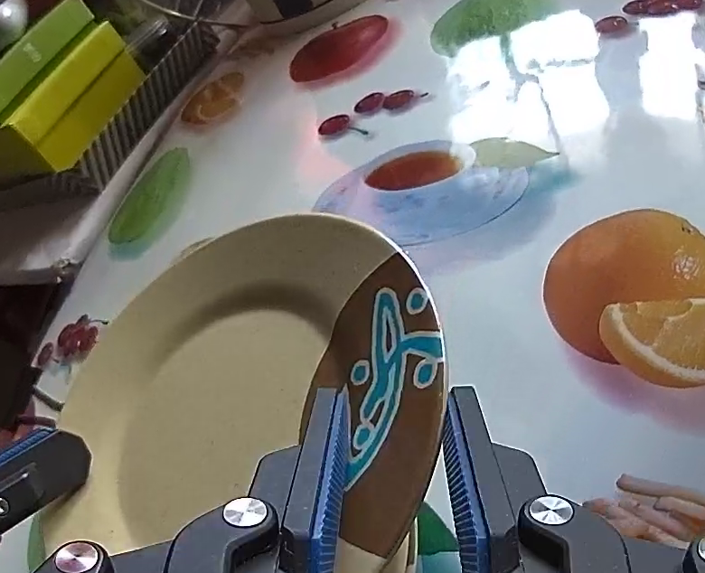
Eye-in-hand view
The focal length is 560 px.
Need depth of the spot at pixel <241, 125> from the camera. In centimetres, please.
Around 38.8 centimetres
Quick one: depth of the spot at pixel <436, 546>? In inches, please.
Around 6.3 inches
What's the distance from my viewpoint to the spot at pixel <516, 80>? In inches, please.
Around 10.7 inches
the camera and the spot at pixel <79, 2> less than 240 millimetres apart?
No
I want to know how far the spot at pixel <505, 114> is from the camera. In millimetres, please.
Around 260 millimetres
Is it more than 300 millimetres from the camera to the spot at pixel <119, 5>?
Yes
